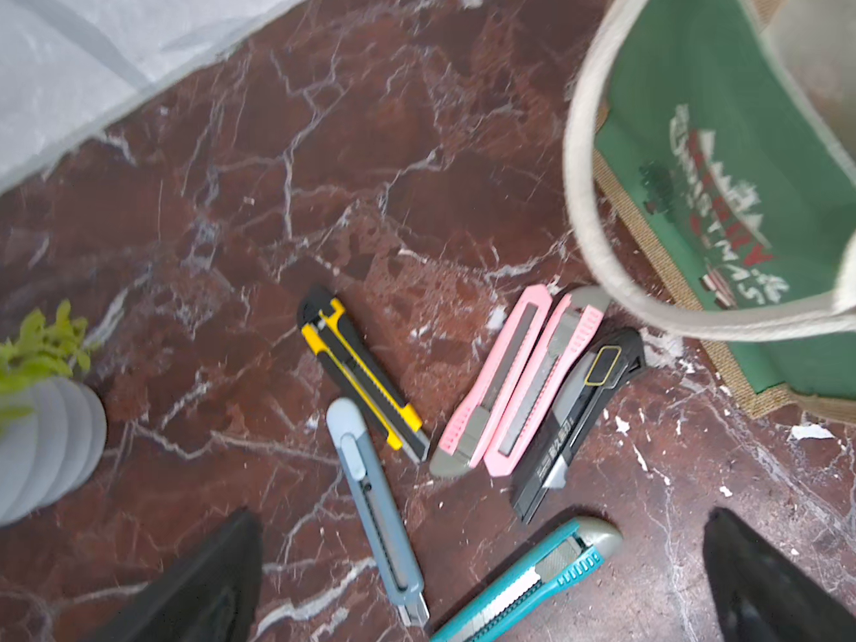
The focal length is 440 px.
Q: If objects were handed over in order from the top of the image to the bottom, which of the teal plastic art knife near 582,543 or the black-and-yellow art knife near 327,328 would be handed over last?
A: The teal plastic art knife
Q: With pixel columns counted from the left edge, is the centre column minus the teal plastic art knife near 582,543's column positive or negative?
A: Negative
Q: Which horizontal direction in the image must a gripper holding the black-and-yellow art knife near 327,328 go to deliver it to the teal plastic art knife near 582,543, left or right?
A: Right
